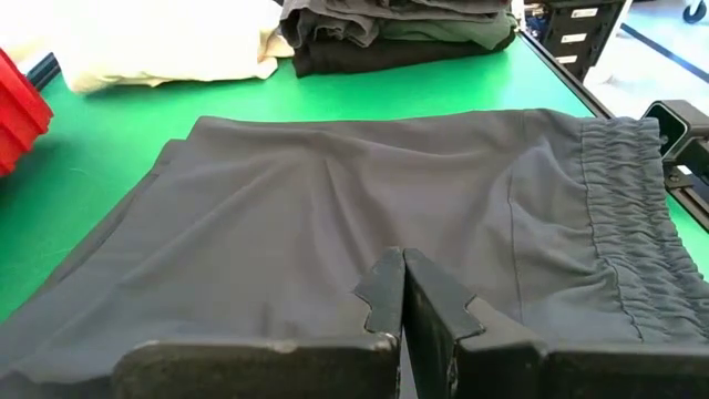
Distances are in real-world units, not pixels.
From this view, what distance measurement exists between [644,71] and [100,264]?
273.5 centimetres

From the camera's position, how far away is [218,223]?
0.301 m

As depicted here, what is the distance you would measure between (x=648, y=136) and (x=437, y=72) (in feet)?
0.954

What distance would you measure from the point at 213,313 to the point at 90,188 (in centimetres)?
22.8

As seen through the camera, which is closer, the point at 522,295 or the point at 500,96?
the point at 522,295

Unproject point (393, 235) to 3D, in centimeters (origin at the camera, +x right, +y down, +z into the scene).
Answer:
(2.7, 2.4, 27.0)

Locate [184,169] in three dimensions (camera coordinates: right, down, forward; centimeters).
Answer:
(-17.3, -3.4, 35.6)

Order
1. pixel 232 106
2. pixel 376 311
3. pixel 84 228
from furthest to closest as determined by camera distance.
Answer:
pixel 232 106, pixel 84 228, pixel 376 311

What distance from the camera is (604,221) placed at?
23.6cm

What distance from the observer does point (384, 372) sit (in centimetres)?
3.5

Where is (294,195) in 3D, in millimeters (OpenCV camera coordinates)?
(-56, -7, 318)

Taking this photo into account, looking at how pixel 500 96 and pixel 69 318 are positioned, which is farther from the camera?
pixel 500 96

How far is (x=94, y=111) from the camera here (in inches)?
18.35

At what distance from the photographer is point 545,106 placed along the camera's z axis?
1.363 feet

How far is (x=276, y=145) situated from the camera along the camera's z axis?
0.370 meters

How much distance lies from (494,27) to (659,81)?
2210 millimetres

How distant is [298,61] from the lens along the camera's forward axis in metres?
0.494

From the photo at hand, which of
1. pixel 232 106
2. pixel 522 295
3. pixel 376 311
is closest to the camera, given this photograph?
pixel 376 311

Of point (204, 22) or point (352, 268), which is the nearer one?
point (352, 268)

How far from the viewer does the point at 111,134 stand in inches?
16.85

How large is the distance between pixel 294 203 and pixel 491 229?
0.162 m

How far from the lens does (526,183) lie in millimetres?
269

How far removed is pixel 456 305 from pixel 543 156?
9.83 inches
